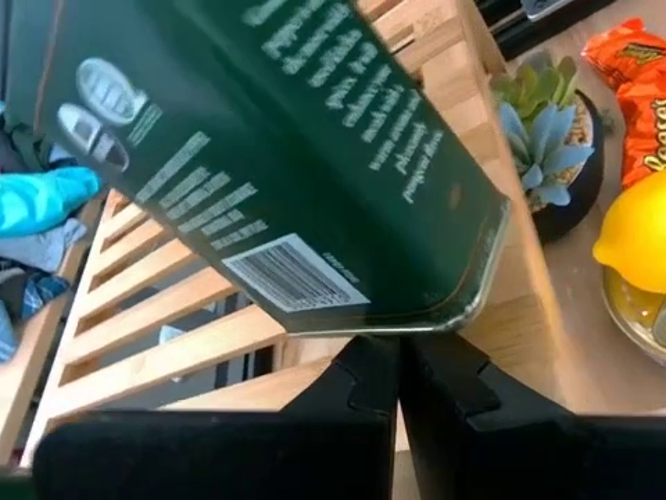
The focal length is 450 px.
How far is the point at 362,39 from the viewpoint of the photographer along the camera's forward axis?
7.1 cm

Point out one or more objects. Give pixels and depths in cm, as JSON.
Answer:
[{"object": "green-labelled tin", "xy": [247, 153], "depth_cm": 6.9}]

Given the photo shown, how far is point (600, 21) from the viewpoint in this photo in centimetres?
30.3

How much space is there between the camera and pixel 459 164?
8.2cm

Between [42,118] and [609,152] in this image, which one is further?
[609,152]

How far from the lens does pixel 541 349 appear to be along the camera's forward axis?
8.4 centimetres

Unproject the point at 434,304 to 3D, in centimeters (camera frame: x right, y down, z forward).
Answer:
(1.9, 1.0, 8.2)

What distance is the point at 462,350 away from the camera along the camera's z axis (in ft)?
0.26

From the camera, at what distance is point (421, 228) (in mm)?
76

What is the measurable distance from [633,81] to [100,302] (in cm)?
32.1

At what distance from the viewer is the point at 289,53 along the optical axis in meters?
0.06

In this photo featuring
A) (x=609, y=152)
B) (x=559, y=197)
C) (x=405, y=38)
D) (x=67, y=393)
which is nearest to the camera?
(x=405, y=38)

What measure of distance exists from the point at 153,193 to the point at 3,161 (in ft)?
3.65

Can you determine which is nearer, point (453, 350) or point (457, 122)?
point (453, 350)

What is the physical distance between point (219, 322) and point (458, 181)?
117mm

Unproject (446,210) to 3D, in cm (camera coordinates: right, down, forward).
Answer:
(2.0, -0.7, 7.9)

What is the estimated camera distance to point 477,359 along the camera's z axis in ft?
0.25
